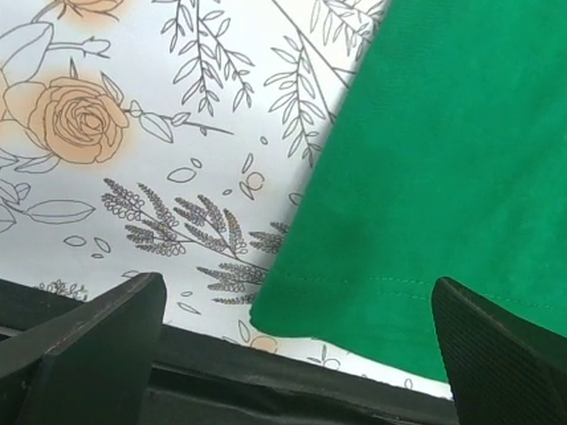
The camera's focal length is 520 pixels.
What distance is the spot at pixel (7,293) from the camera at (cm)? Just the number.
17.9
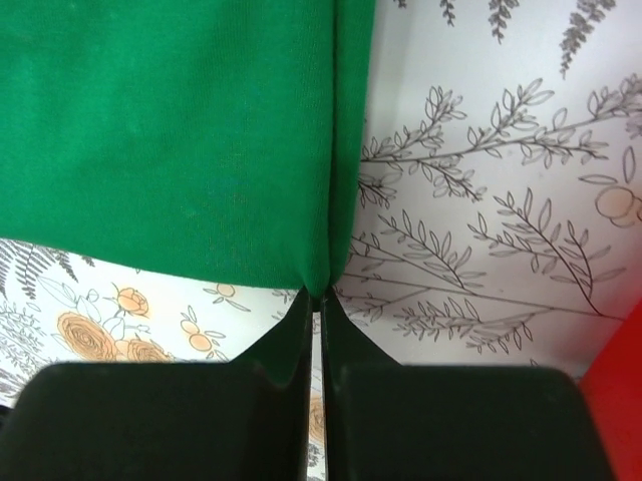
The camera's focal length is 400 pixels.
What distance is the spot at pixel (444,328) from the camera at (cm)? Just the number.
14.5
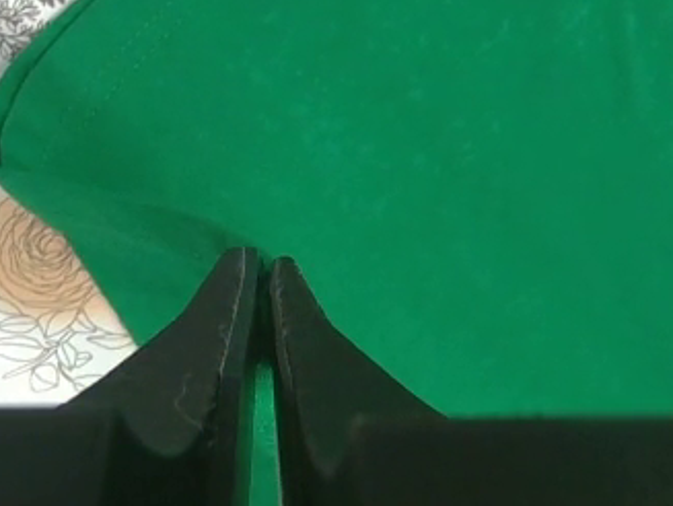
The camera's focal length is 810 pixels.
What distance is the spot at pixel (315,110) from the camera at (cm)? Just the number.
23.5
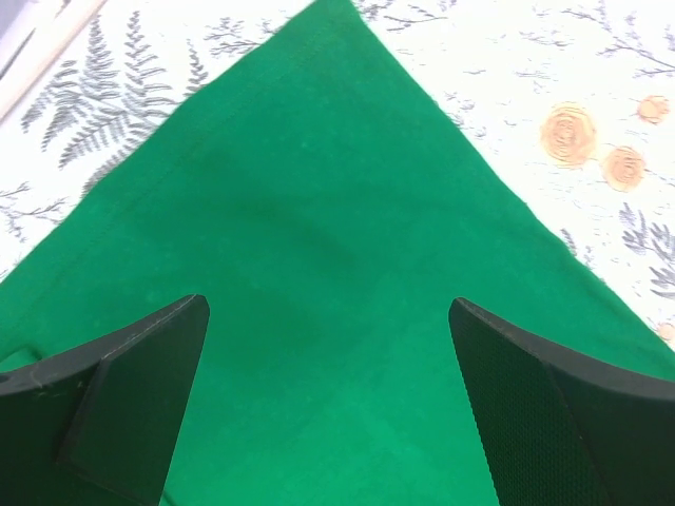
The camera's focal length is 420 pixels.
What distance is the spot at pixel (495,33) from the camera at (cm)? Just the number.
23.1
